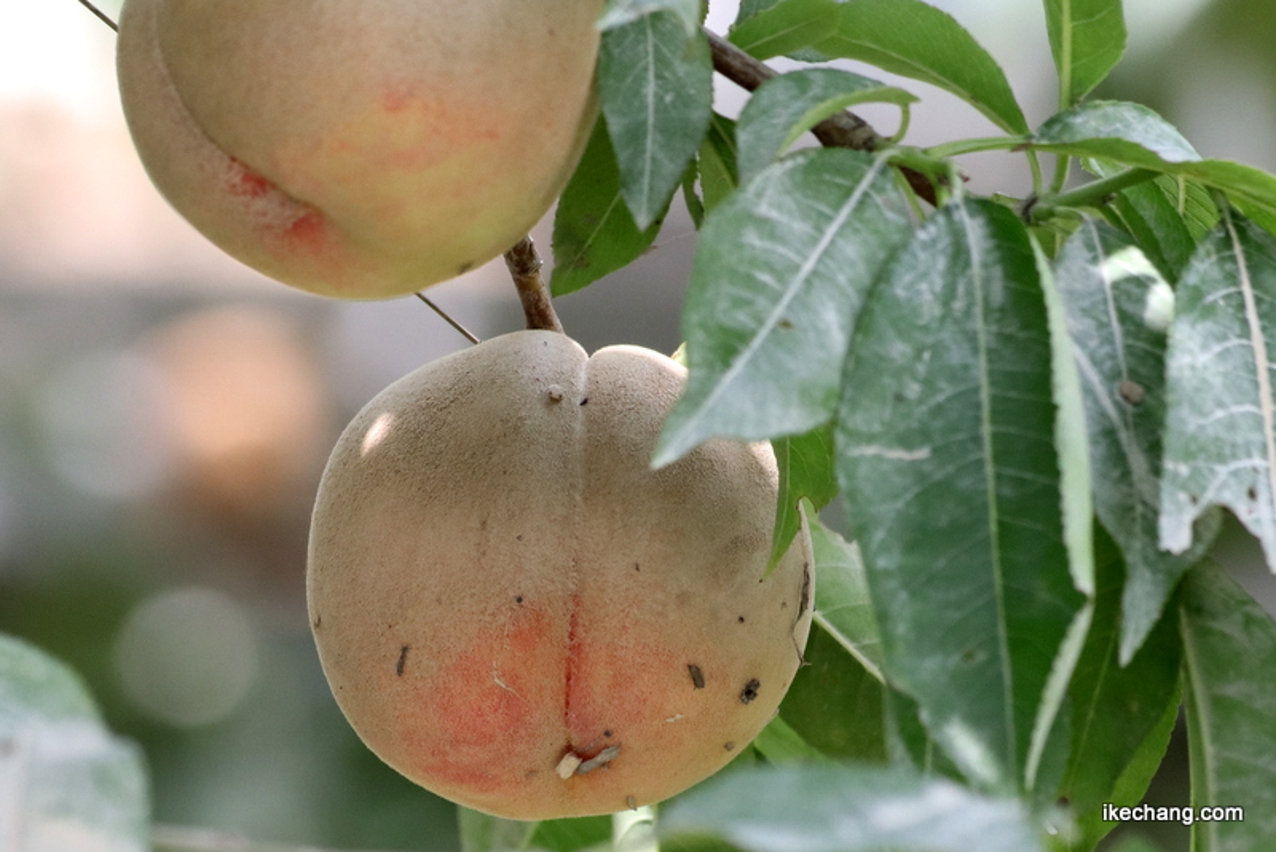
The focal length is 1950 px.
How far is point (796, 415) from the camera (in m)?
0.250
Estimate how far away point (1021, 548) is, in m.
0.251
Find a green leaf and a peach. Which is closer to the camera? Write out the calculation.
Green leaf: at (960, 484), depth ≈ 25.5 cm
Peach: at (551, 581), depth ≈ 31.2 cm
Depths: 25.5 < 31.2
Closer to the camera: green leaf
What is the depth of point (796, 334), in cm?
25.7
